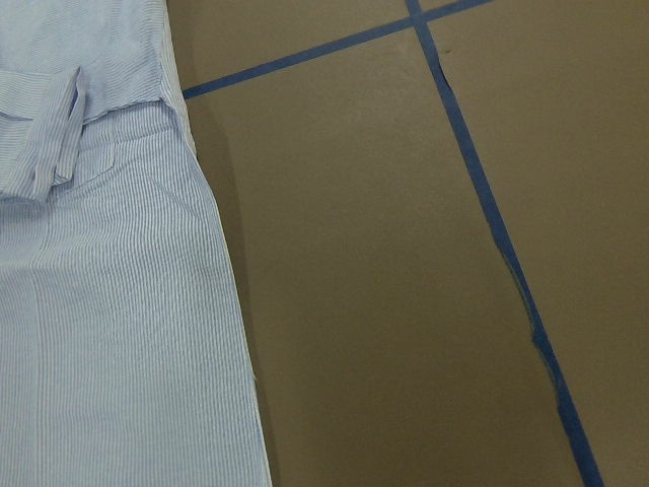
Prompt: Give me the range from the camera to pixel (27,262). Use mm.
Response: 352mm or so.

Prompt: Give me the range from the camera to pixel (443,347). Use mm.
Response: 291mm or so.

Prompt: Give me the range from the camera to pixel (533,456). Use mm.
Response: 264mm or so.

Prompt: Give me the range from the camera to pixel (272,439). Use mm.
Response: 292mm or so.

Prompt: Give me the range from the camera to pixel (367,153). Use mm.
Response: 340mm or so.

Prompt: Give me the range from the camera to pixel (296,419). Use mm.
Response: 293mm or so.

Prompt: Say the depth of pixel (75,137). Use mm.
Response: 387mm or so.

